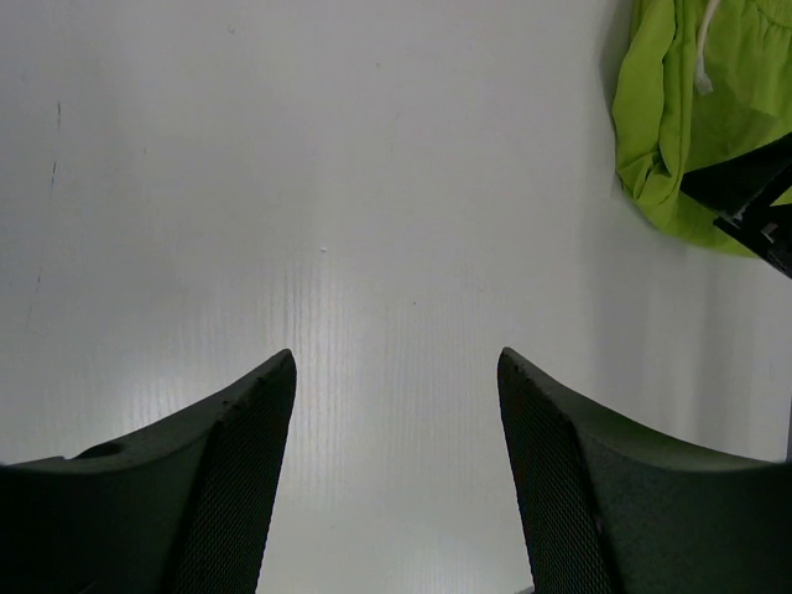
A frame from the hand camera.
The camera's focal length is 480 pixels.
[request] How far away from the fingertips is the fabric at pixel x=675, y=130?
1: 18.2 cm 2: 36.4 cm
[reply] 2
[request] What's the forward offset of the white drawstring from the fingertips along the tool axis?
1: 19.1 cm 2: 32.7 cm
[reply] 2
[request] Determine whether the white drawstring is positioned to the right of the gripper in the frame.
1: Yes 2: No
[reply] 1
